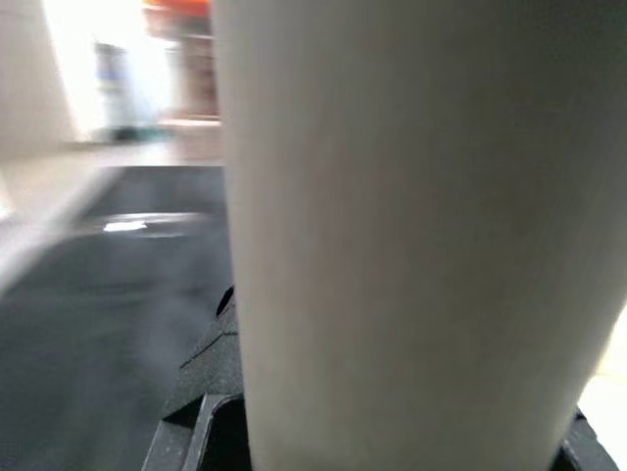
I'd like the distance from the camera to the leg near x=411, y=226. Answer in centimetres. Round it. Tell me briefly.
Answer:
Maybe 5 cm.
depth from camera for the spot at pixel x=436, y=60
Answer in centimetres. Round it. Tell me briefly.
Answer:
Estimated at 4 cm.
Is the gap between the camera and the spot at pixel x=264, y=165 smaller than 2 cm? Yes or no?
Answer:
No
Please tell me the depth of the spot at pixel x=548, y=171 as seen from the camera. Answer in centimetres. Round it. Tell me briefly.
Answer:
Looks like 4 cm.
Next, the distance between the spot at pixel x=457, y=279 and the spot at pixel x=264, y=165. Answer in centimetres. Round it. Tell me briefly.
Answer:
approx 3 cm
